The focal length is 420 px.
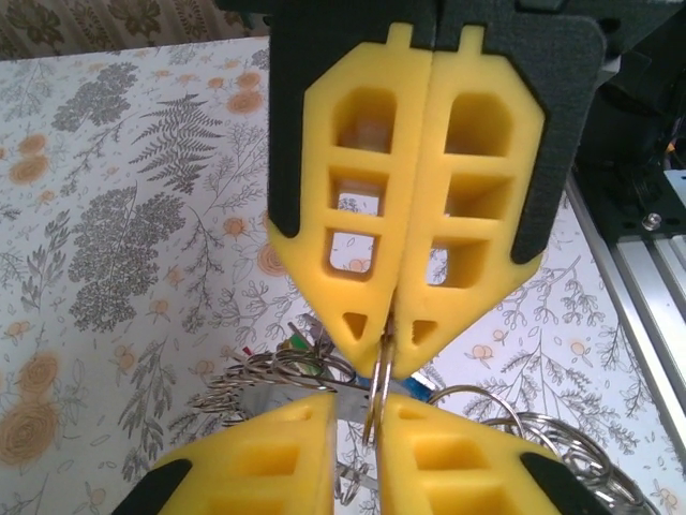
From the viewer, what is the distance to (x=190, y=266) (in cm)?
35.8

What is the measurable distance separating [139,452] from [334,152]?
0.290 m

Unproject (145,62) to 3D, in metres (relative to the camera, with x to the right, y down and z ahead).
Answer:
(-0.259, -0.251, 0.531)

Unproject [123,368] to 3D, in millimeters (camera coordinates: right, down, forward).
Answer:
(-168, 83, 312)

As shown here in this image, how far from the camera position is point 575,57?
0.219 ft

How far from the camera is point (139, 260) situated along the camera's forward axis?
36.5 cm

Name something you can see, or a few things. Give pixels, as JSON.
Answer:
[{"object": "blue tag", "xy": [415, 388]}]

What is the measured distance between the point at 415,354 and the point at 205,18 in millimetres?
638

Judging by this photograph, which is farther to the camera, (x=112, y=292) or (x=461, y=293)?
(x=112, y=292)

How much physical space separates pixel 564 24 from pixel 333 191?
4.7cm

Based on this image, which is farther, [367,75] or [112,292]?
[112,292]

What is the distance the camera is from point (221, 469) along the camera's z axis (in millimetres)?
64

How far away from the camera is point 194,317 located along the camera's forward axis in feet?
1.086

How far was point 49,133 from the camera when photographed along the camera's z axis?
469mm

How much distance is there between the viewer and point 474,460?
0.229ft

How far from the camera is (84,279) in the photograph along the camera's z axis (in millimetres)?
358

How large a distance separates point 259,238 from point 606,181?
0.308 meters

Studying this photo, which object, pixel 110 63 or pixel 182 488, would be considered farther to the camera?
pixel 110 63
